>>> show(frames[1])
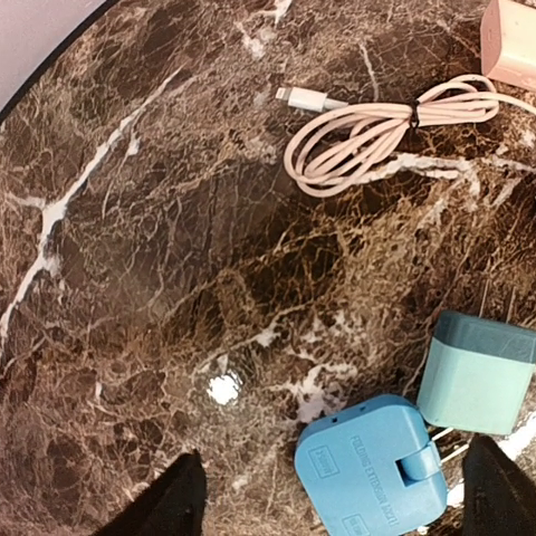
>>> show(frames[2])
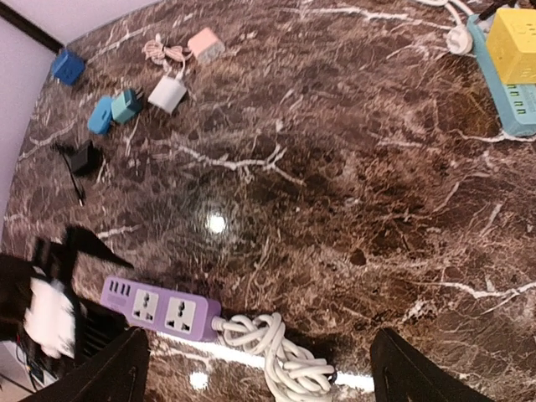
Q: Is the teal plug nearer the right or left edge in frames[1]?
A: right
